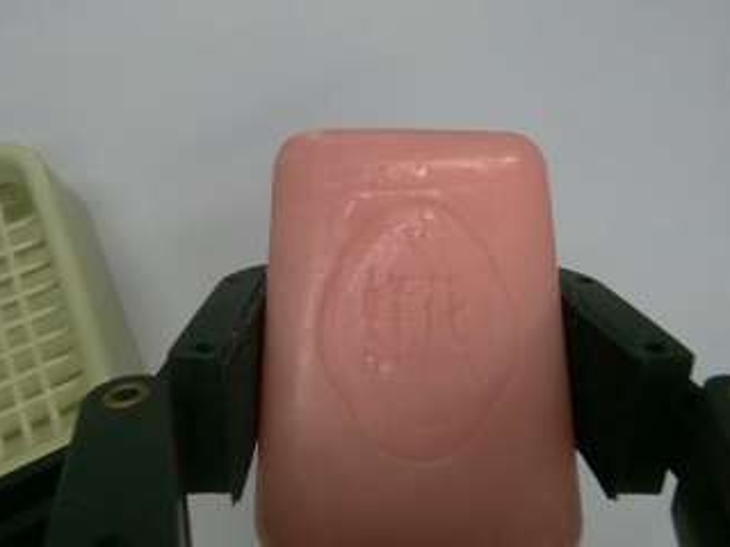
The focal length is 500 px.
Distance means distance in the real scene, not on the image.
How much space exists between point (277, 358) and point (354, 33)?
0.222 meters

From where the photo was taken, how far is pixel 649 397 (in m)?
0.069

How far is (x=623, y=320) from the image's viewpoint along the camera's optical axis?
7.8 centimetres

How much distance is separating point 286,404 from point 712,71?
29.1cm

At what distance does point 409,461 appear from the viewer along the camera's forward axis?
75 millimetres

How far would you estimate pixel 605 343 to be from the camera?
0.248 feet

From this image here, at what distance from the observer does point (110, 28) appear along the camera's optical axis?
24.6 cm

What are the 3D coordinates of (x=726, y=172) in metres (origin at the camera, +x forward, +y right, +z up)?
(0.232, 0.167, 0.047)

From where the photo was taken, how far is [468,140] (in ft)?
0.289

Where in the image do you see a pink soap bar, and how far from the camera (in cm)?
(416, 343), 7.9 cm

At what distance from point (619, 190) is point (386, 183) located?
0.586 feet

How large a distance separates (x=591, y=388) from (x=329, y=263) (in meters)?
0.046

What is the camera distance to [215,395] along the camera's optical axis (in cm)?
6.8

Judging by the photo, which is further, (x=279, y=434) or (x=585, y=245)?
(x=585, y=245)

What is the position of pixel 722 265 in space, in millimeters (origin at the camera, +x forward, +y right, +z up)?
(211, 150, 3)

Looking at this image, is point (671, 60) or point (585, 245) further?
point (671, 60)

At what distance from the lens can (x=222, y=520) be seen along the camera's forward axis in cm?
16.0
